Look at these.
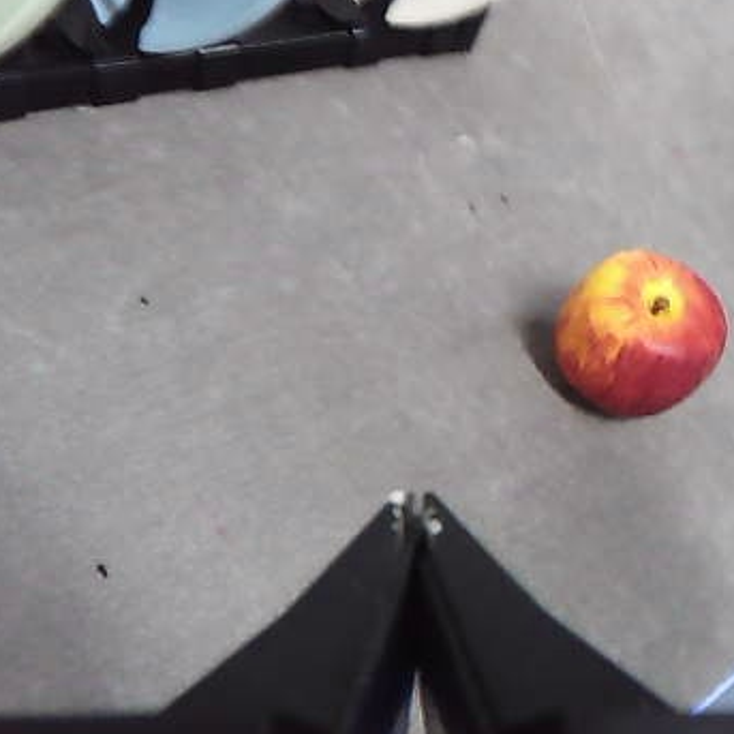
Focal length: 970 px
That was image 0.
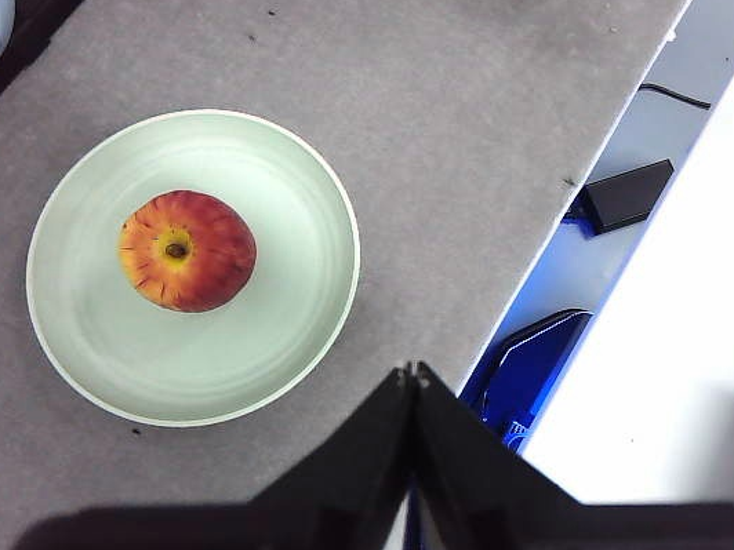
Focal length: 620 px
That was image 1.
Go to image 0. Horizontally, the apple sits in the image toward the right.
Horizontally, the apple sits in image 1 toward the left.
